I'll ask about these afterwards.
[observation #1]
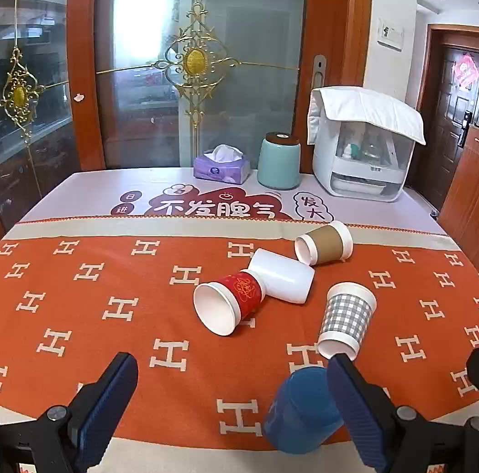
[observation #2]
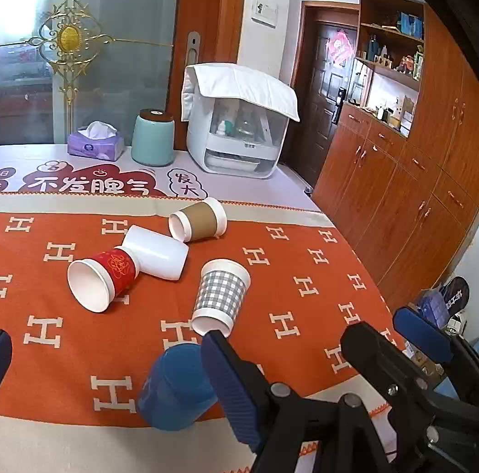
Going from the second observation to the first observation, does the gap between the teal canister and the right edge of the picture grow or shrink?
Shrink

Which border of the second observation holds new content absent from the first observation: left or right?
Right

